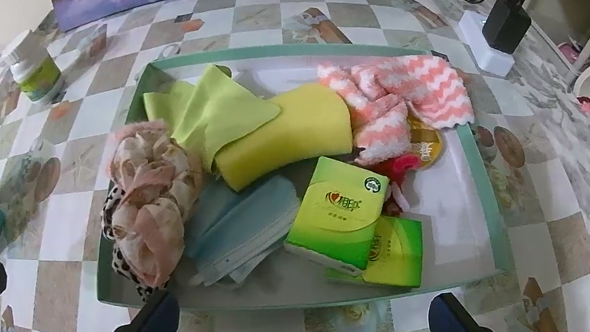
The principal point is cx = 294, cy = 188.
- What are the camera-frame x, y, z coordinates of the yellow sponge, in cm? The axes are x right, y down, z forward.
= [0.6, -5.1, 19.0]
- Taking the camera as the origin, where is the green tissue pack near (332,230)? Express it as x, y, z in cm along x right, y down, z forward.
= [1.8, 1.4, 16.6]
